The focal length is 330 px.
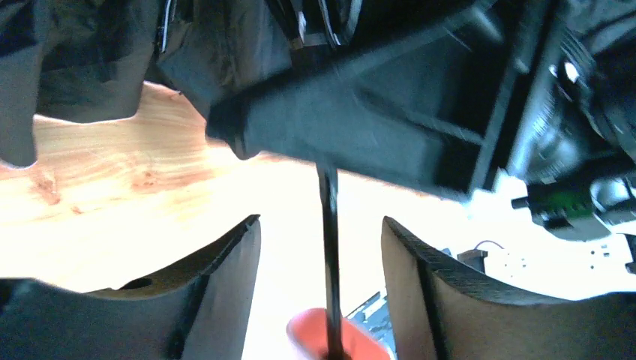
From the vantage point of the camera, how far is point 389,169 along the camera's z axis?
0.350 feet

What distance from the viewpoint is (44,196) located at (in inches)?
12.30

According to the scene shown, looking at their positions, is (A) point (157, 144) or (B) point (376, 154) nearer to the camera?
(B) point (376, 154)

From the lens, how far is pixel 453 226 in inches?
30.83

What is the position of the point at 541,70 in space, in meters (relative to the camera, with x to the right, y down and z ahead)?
(0.072, -0.037, 0.106)

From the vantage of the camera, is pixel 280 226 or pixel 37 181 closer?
pixel 37 181

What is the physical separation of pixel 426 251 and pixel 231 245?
0.204ft

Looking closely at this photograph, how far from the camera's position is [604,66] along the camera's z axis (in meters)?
0.162

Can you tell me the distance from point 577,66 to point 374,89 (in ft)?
0.443

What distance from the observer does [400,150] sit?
0.106 metres

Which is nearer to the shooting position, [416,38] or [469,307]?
[469,307]

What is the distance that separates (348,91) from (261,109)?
2.6 cm

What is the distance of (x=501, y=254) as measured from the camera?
0.573 m

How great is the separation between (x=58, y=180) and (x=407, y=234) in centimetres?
36.1

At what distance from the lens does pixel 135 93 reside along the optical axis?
0.360m

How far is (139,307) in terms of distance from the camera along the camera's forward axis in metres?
0.049

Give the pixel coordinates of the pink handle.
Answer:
(311,341)

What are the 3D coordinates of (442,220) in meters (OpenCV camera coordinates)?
(0.277, 0.088, 0.757)

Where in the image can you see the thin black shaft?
[328,247]
